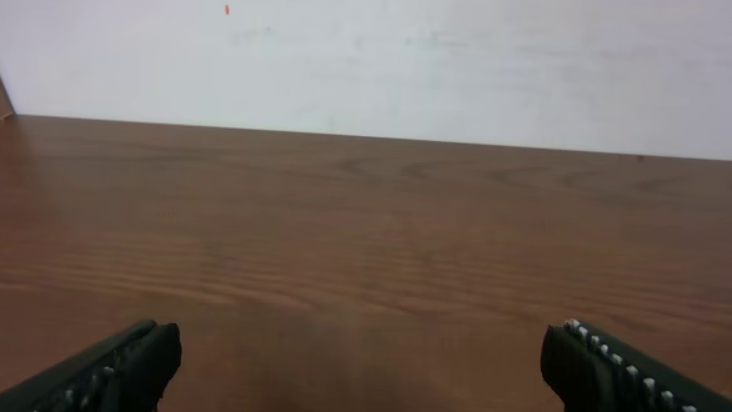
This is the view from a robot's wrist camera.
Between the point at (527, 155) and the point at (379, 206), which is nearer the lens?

The point at (379, 206).

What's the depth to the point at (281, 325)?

About 12.0 inches.

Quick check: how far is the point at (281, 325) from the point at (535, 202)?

About 13.0 inches.

